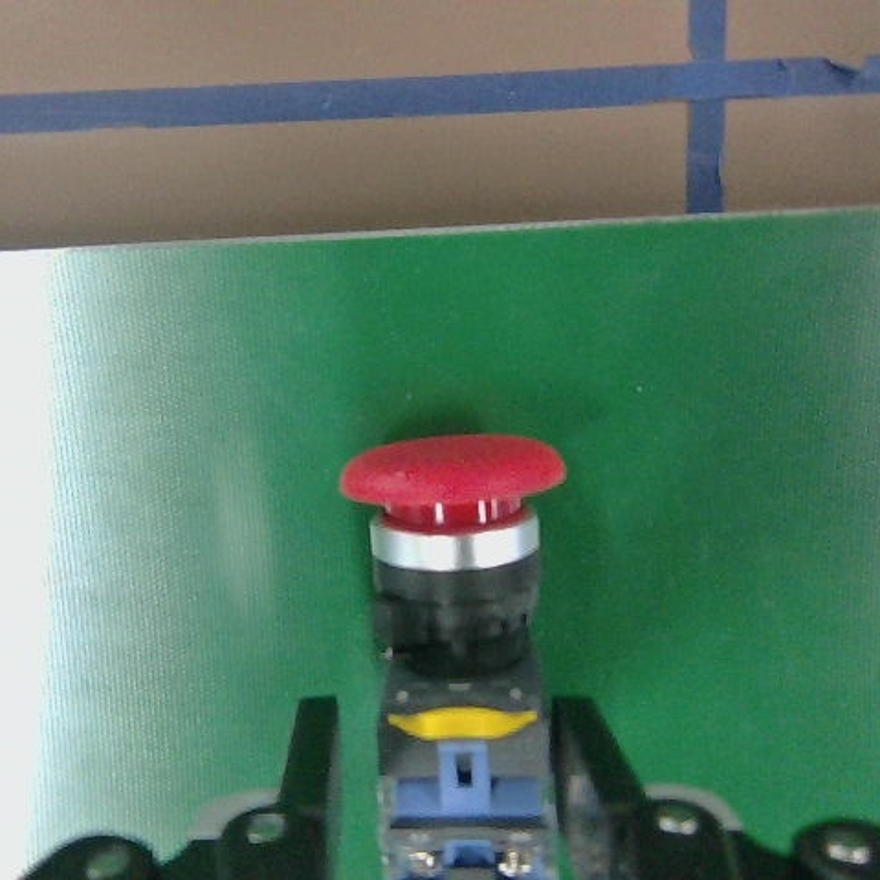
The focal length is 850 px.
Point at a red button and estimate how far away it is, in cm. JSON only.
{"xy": [459, 481], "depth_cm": 14.7}
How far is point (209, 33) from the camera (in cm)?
22.4
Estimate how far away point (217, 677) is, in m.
0.18
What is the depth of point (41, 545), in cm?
17.4
